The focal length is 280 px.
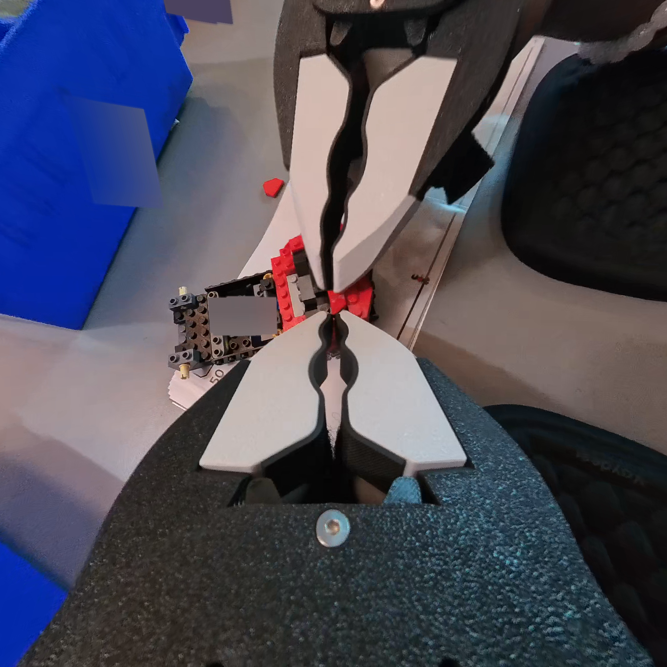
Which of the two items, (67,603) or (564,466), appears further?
(564,466)

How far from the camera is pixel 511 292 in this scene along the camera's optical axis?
0.17 meters

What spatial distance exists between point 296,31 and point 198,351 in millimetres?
163

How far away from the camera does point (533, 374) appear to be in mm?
150

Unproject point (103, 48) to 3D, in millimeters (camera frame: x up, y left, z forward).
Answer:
(191, 155, 188)

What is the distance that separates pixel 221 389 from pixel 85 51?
25.0cm

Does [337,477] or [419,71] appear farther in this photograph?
[337,477]

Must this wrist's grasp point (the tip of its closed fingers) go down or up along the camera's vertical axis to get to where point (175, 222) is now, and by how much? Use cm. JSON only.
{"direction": "up", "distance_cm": 8.2}

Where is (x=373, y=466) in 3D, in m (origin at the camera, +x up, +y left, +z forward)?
(-0.033, -0.010, 0.069)

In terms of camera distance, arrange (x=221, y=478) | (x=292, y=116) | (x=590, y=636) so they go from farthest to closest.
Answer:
(x=292, y=116)
(x=221, y=478)
(x=590, y=636)

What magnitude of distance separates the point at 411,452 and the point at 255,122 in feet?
0.99

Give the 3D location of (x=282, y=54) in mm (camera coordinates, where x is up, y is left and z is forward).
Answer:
(116, 21, 116)

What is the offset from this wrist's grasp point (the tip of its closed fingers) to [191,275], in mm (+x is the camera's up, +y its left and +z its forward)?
(35, 105, 65)

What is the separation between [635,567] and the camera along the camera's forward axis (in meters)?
0.11

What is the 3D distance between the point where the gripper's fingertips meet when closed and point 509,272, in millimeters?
114

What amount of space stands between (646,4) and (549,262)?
0.12 metres

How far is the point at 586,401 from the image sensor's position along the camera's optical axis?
5.61 inches

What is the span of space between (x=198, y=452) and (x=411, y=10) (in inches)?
5.77

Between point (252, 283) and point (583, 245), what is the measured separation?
0.642 feet

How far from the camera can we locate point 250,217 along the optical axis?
0.22 meters

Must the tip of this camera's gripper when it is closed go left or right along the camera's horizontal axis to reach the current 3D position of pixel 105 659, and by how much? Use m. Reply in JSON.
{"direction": "left", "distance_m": 0.030}

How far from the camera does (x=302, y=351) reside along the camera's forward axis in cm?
9.9

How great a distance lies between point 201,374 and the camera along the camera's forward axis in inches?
7.03

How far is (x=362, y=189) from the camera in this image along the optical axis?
0.11m

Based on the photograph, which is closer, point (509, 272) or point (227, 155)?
point (509, 272)

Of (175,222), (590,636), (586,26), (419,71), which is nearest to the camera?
(590,636)

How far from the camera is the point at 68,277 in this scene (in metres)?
0.19
